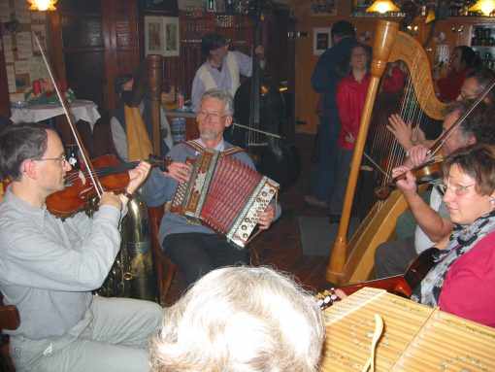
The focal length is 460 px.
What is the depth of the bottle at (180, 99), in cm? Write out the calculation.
Endpoints: (180, 92), (181, 109)
True size ≈ 20.1 cm
Apparent size = √((181 − 180)² + (109 − 92)²) = 17 px
Depth = focal length × true size ÷ apparent size = 460 × 20.1 ÷ 17 = 543.9 cm
